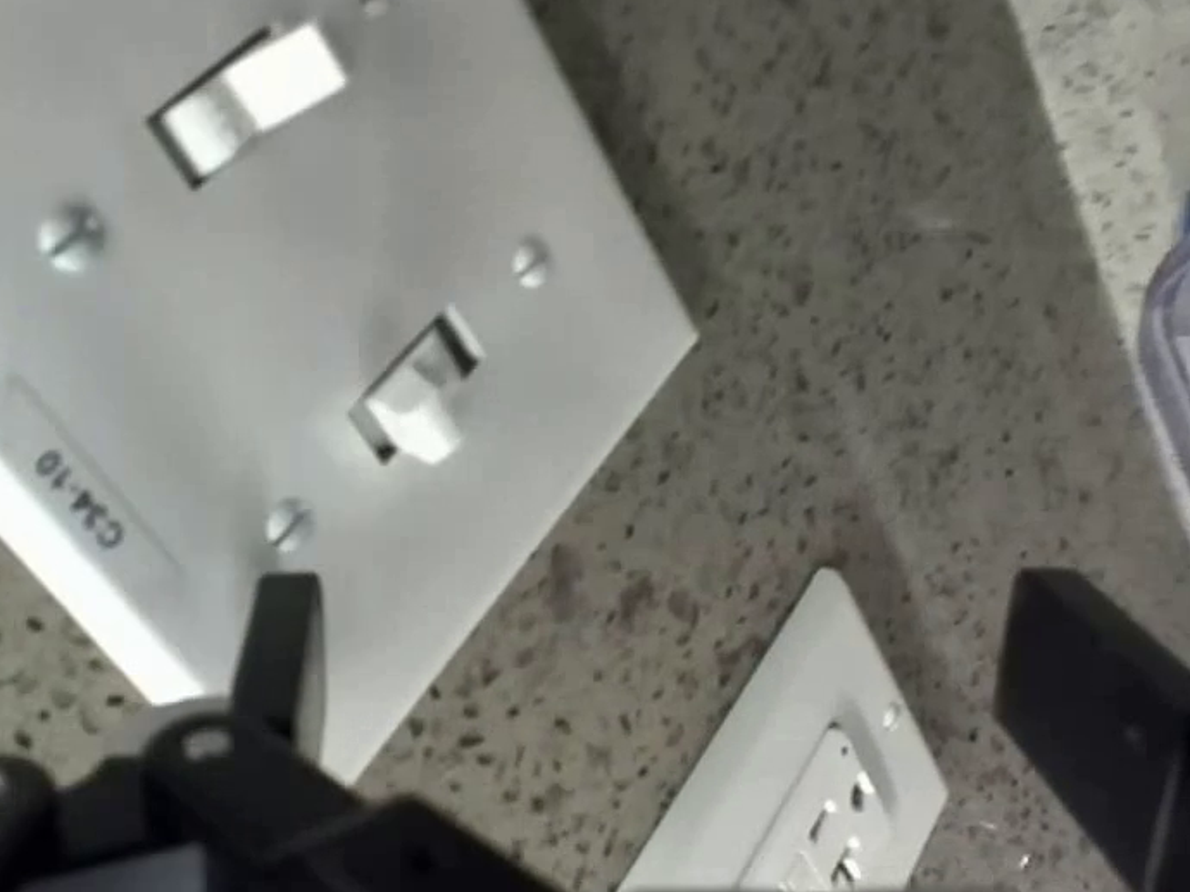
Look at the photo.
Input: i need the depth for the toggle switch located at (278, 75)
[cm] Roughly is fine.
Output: 16 cm.
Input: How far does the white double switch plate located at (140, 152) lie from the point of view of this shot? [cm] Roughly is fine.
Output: 15 cm.
